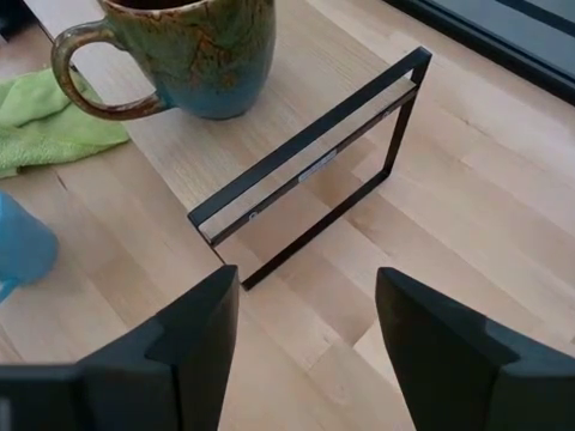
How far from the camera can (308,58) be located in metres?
0.319

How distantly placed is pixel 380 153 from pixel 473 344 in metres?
0.399

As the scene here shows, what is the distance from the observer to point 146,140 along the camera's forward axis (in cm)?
29.7

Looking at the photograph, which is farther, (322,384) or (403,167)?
(403,167)

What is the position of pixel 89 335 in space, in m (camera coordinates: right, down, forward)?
(-0.199, 0.121, 0.385)

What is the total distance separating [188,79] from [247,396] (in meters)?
0.277

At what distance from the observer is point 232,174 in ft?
0.914

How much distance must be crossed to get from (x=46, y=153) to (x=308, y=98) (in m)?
0.344

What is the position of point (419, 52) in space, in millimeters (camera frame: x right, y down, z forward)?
(93, -115, 275)

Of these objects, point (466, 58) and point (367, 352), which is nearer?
point (367, 352)

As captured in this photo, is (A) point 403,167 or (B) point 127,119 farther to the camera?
(A) point 403,167

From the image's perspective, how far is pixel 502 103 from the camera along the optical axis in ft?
1.536

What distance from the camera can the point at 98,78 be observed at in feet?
1.055

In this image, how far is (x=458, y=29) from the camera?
1.654 ft

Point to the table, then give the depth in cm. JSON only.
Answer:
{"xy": [92, 305], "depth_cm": 39.7}

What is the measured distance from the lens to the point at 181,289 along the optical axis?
39.9 cm

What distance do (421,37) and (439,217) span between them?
0.852ft

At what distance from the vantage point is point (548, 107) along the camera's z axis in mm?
462
